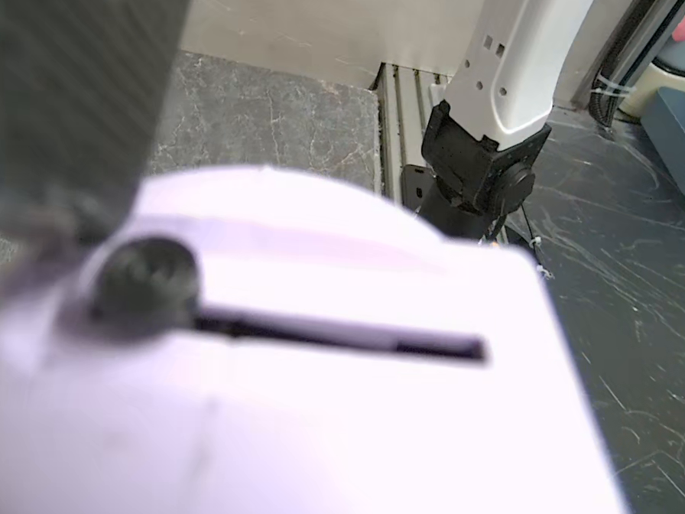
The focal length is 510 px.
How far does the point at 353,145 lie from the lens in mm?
611

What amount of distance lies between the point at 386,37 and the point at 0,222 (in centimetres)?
74.7

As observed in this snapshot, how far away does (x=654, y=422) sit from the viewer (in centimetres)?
47.0

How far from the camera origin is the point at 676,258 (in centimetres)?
62.1

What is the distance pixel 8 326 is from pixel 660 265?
0.66 meters

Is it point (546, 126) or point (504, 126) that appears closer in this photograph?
point (504, 126)

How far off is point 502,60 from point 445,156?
0.288 ft

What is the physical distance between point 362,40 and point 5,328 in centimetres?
74.0

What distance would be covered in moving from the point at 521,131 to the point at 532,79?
1.51 inches

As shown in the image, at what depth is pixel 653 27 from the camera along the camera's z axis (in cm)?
71.0

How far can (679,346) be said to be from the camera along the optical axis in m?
0.54

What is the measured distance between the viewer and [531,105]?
0.39 metres

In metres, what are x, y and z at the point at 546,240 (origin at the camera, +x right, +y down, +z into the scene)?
(0.207, -0.016, 0.589)

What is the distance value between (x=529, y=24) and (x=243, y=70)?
1.336 ft

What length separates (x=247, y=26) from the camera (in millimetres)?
709

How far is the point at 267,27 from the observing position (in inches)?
27.98

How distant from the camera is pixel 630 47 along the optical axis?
0.73m

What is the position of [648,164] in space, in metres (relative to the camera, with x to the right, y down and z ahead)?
(0.376, -0.110, 0.732)

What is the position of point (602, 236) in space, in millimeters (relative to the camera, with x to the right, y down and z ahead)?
(272, -21, 615)
